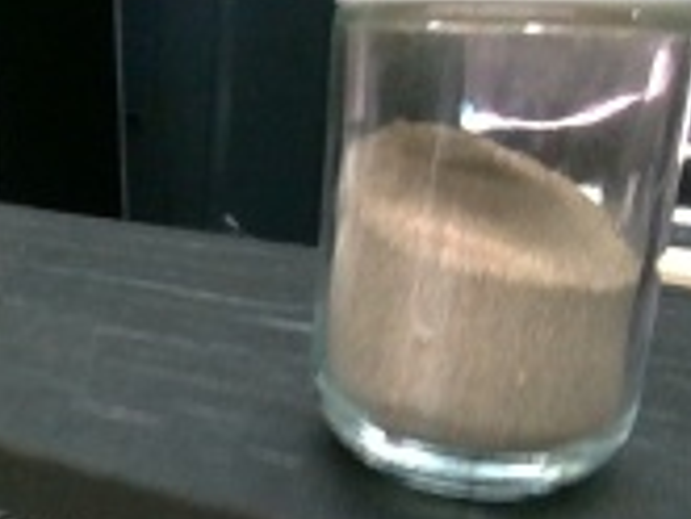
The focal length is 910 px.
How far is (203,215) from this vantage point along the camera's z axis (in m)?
1.78

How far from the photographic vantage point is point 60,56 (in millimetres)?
1339

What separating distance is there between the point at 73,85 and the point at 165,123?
42.1cm

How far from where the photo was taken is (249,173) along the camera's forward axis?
1900 millimetres

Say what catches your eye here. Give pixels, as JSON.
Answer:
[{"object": "rack", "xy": [161, 374]}]

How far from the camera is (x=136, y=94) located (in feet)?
5.90

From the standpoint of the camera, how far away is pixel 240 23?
1791 millimetres

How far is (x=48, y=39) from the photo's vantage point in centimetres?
131.8

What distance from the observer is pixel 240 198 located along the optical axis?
187.3cm

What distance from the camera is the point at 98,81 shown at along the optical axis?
139.6 cm

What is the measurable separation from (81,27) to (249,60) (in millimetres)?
537

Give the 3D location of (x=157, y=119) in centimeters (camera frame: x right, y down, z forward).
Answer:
(-37.7, -27.9, 179.1)

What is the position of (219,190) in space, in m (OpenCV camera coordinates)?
(-0.252, -0.136, 1.793)
